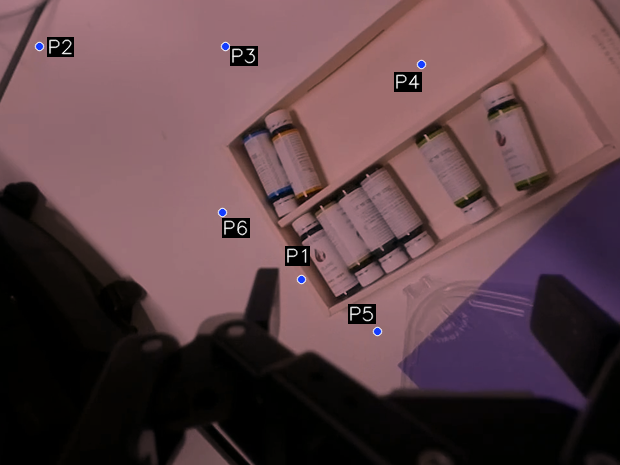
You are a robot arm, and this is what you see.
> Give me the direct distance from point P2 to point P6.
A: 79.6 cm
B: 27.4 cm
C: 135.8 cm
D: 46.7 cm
B: 27.4 cm
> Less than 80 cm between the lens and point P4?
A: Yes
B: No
A: Yes
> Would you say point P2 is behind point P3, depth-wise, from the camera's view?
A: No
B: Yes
B: Yes
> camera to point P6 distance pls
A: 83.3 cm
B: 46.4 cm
B: 46.4 cm
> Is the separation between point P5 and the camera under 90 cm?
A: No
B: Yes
B: Yes
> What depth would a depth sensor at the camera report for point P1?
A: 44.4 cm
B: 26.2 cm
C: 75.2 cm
A: 44.4 cm
